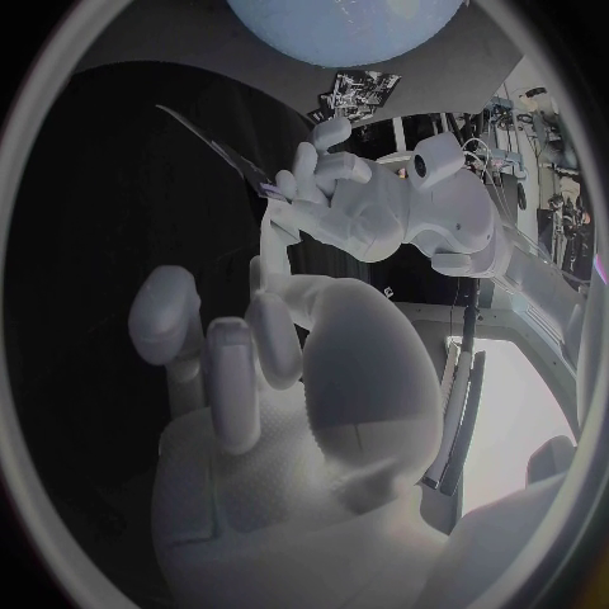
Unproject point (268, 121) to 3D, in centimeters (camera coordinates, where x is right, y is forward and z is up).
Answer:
(-16.9, 70.2, 78.2)

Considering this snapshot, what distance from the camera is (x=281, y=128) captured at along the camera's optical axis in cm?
79.0

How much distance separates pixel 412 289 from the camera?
8.465 feet

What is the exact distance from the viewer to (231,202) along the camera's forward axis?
1.978ft

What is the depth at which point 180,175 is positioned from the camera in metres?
0.417

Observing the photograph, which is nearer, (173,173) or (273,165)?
(173,173)

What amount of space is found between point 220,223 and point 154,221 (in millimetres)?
246

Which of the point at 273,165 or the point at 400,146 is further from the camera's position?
the point at 400,146

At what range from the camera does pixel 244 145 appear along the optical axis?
1.998 feet

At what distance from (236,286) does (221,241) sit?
0.158 meters

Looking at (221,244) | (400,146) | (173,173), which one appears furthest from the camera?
(400,146)

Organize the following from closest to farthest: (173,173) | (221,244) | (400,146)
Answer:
(173,173), (221,244), (400,146)

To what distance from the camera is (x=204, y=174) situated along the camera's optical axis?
0.488m

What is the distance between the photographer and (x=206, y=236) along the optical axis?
21.08 inches

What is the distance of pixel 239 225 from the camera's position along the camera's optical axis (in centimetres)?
65.0

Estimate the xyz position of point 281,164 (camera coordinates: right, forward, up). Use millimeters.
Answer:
(-105, 819, 617)

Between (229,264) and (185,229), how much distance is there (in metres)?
0.203

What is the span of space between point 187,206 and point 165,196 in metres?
0.080

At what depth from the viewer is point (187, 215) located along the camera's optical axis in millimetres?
464

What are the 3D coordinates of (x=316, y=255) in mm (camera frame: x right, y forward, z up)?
(118, 1196, 276)

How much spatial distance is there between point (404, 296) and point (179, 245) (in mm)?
3211

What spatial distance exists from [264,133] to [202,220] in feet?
1.698
